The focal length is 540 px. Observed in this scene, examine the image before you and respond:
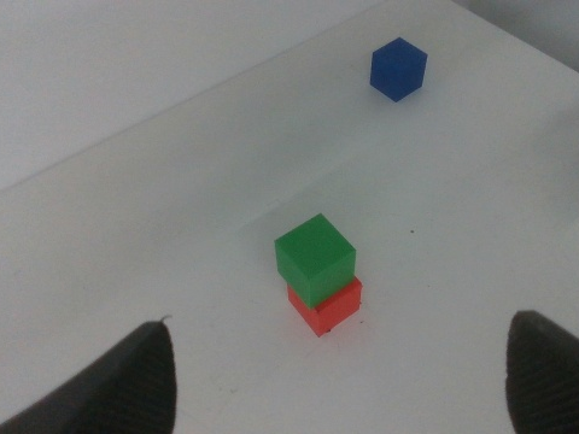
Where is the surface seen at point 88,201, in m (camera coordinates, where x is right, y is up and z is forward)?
(-0.227, 0.017, 0.639)

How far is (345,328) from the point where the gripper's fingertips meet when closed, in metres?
0.408

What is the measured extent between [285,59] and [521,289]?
1.457 feet

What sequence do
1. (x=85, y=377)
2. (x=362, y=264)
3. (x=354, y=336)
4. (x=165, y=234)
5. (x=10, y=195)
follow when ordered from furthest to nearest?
(x=10, y=195)
(x=165, y=234)
(x=362, y=264)
(x=354, y=336)
(x=85, y=377)

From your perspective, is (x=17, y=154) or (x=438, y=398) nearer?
(x=438, y=398)

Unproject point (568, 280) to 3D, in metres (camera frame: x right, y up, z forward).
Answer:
(0.277, -0.063, 0.526)

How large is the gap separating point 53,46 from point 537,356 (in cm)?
59.9

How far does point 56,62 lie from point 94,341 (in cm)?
29.5

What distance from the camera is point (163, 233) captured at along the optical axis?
1.981 feet

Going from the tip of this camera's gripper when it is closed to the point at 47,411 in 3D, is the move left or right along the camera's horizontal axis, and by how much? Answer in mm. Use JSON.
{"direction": "left", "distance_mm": 48}

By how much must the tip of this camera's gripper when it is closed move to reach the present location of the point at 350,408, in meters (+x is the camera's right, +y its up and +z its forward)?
(0.041, -0.137, 0.355)

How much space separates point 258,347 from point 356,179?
228mm

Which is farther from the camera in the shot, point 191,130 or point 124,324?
point 191,130

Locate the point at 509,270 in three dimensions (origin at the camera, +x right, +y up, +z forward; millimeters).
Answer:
(222, -54, 538)

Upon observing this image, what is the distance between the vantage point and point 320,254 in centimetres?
44.3

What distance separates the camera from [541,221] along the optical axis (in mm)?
571

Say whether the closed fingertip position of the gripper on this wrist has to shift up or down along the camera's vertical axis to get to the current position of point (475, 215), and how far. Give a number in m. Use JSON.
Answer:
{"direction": "up", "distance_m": 0.031}

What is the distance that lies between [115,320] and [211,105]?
1.013 feet

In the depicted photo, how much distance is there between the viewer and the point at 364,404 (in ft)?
1.552

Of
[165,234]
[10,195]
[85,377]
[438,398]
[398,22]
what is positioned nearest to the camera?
[85,377]

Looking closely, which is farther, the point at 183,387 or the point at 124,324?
the point at 124,324

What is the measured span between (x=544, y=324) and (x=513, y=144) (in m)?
0.589

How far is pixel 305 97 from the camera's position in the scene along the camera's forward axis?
0.717 meters

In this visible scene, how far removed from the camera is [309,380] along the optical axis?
490 mm

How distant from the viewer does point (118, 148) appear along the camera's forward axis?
68.5 cm

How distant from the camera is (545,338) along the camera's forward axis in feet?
0.318

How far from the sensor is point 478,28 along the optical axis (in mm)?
773
